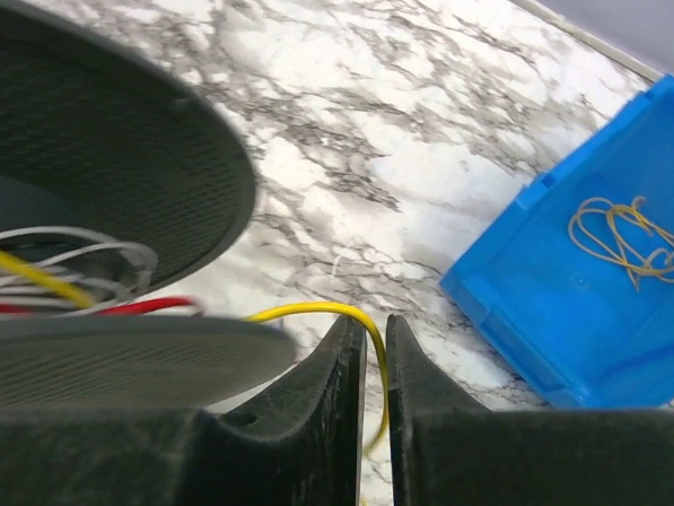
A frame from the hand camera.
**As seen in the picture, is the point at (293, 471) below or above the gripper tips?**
below

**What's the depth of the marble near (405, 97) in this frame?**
47.1 cm

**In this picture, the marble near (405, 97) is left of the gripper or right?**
right

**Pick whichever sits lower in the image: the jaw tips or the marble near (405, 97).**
the jaw tips

